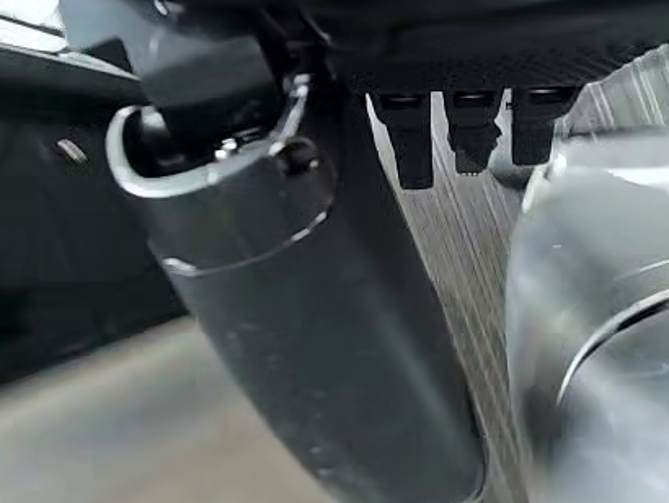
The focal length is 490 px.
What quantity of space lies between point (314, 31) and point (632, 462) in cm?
10.9

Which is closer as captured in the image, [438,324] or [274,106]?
[274,106]

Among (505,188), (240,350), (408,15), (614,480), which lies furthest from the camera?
(505,188)

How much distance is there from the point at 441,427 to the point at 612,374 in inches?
2.24

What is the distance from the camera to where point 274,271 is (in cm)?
6.8

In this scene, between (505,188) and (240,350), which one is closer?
(240,350)

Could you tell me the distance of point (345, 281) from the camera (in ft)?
0.231

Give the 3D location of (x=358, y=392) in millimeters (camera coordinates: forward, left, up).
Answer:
(83, -4, -23)

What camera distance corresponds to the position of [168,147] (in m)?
0.069

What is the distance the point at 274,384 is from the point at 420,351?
0.024 m

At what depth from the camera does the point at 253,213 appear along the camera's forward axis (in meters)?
0.062

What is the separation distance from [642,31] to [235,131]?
5.2cm

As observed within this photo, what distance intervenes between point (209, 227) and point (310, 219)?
0.49 inches

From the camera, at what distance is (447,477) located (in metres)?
0.103

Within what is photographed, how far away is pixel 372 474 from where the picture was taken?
0.098 meters

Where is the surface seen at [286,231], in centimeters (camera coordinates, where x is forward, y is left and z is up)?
(6.4, 0.6, 0.3)

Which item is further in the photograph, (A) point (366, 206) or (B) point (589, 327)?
(B) point (589, 327)

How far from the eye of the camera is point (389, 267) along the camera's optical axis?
75 millimetres

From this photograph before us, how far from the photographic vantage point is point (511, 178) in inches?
23.25

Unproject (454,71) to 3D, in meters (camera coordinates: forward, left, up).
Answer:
(0.065, -0.016, 0.025)

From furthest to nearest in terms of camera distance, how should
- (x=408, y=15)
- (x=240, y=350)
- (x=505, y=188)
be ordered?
(x=505, y=188)
(x=240, y=350)
(x=408, y=15)

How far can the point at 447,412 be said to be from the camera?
9.3 cm
